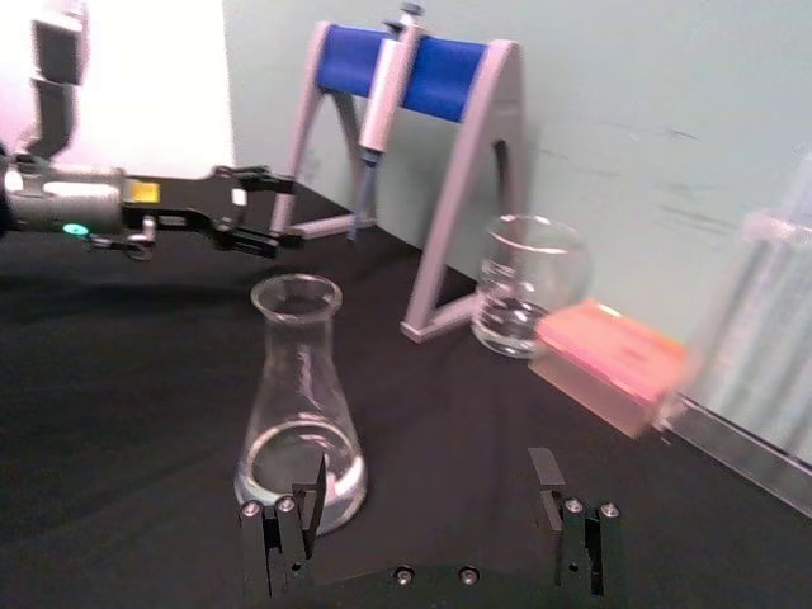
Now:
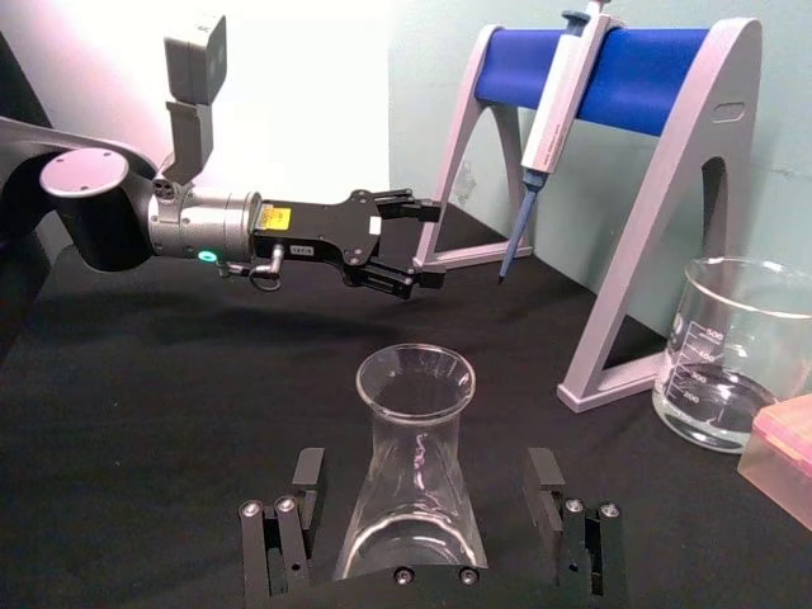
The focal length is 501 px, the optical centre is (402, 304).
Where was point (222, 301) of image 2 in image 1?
[78, 280]
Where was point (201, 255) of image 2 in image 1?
[67, 228]
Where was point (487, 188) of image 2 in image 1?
[331, 168]
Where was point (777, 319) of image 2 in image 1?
[547, 255]
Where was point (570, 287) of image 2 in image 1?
[406, 249]
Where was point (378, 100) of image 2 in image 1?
[216, 81]
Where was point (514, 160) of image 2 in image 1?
[352, 142]
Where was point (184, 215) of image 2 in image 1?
[48, 189]
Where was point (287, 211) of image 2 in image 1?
[155, 185]
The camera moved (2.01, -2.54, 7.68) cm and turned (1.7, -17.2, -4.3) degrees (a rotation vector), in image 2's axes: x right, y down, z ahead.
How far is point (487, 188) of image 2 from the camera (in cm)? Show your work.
In image 1: (331, 168)
Lens distortion: small
Without the rotation = (331, 168) rotated by (-1.7, 17.2, 4.3) degrees = (492, 184)
Shift in x = 492 - 487 = 5 px, too small to triangulate
Depth by eye ~ 75.7 cm
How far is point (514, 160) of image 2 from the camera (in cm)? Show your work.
In image 1: (352, 142)
Lens distortion: small
Without the rotation = (352, 142) rotated by (-1.7, 17.2, 4.3) degrees = (516, 158)
Shift in x = 516 - 514 = 2 px, too small to triangulate
Depth by eye ~ 60.0 cm
